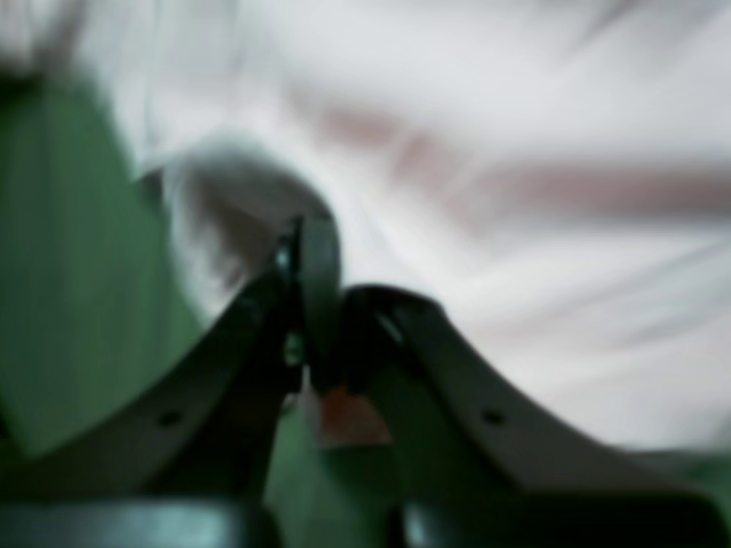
Find the depth of point <215, 383>.
The camera is 6.3 centimetres from point <215, 383>.
Could you work out the distance between point <524, 96> and point <75, 304>?
I get 28.4 centimetres.
Given point <551, 257> and point <129, 77>, return the one farther from the camera.
Point <129, 77> is farther.
